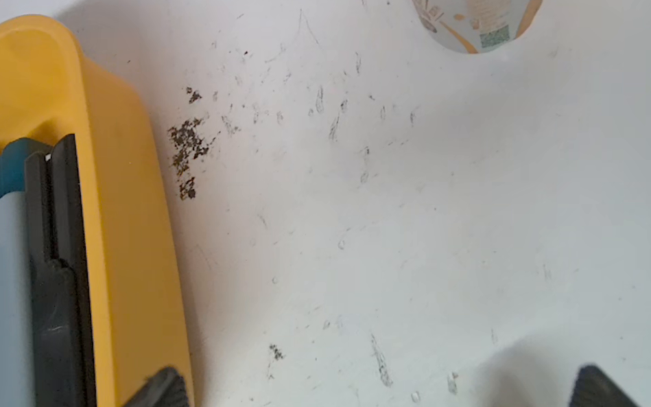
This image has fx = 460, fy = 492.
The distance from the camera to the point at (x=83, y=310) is 0.229 m.
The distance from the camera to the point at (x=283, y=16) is 0.280 m.
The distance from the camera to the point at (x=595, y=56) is 0.203 m.
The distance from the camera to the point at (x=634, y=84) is 0.194 m.
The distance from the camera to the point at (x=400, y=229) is 0.231 m.
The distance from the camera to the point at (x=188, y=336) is 0.269 m.
